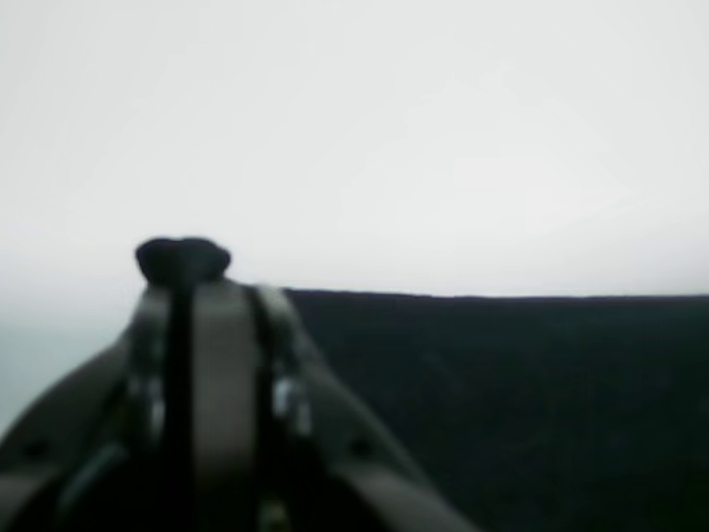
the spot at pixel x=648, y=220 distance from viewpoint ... 0.252 m
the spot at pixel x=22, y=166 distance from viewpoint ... 0.260 m
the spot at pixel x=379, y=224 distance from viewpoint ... 0.254 m
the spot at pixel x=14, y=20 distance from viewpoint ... 0.279 m
